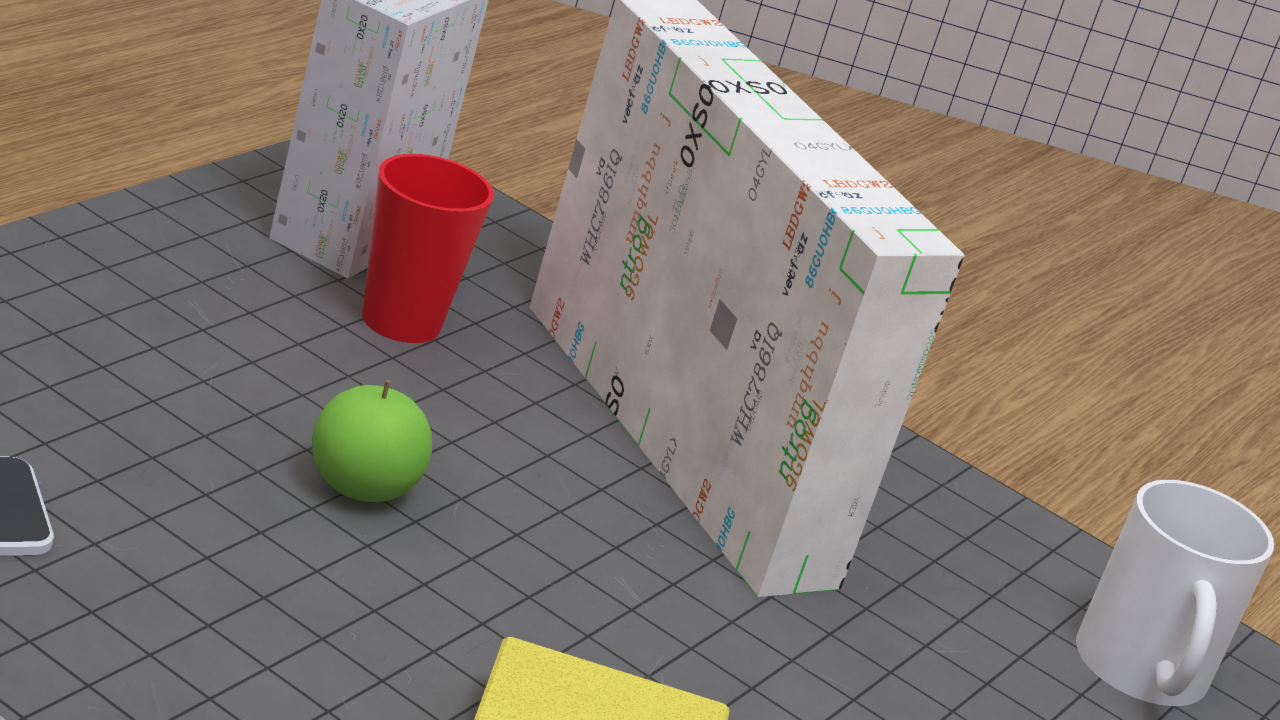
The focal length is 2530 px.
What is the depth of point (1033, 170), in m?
3.75
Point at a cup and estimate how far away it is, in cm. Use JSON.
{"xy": [421, 243], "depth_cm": 143.5}
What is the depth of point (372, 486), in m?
1.30
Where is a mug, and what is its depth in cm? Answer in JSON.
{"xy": [1173, 592], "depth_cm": 132.4}
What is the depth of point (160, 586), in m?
1.21
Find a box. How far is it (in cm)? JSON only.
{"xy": [740, 292], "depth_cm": 134.8}
